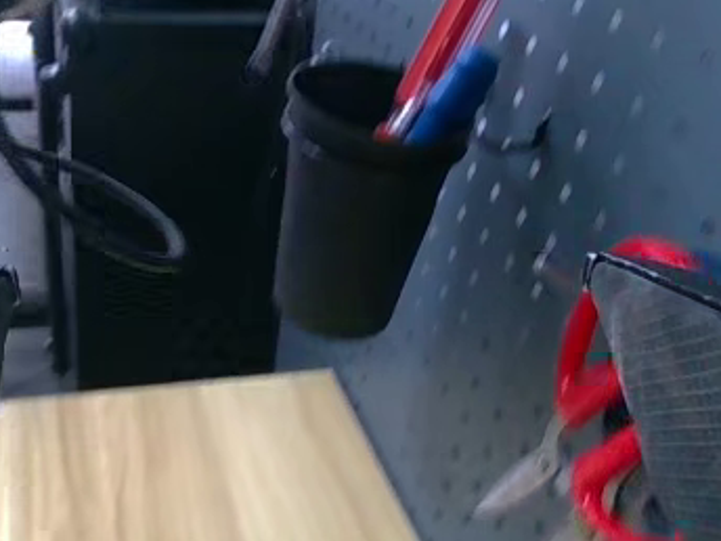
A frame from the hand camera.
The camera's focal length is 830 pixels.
depth to the point at <510, 183>: 37 cm
camera-to-point at <541, 418> distance: 37 cm
depth reading for the point at <629, 34>: 30 cm
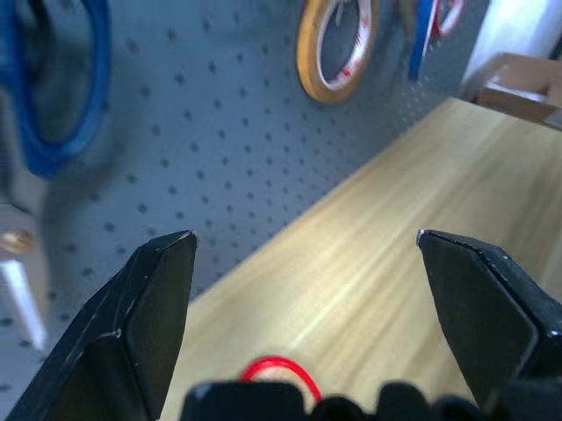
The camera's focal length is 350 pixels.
depth to the point at <300, 216>: 41 cm
camera-to-point at <462, 70> distance: 61 cm
depth reading for the point at <358, 180>: 46 cm
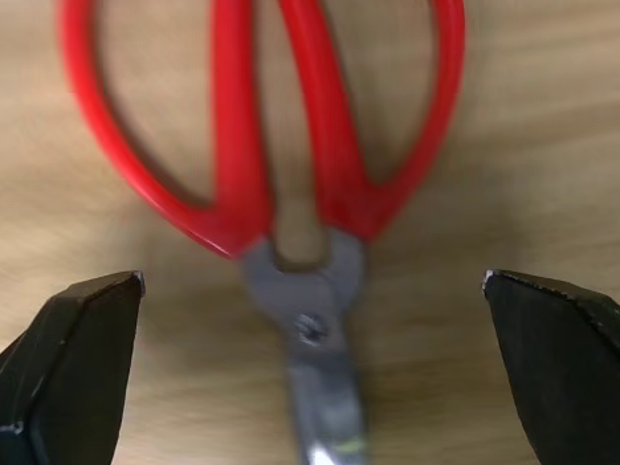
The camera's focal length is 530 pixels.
depth to the point at <221, 459>: 11 cm
camera-to-point at <602, 326> distance: 8 cm
depth reading for the point at <387, 98>: 12 cm
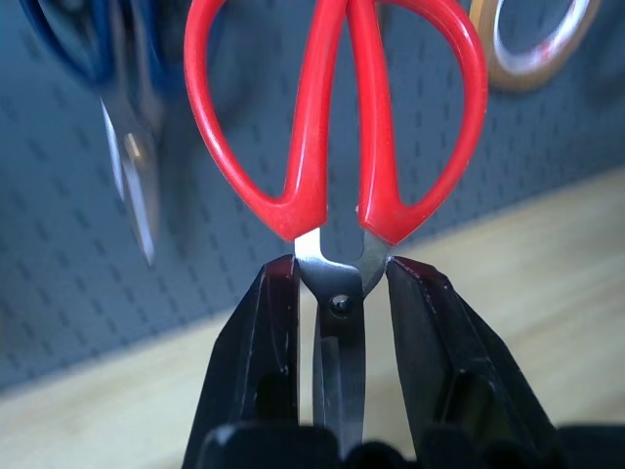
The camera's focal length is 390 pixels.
depth to the point at <485, 151>: 32 cm
camera-to-point at <603, 101> distance: 33 cm
depth reading for the point at <225, 48>: 20 cm
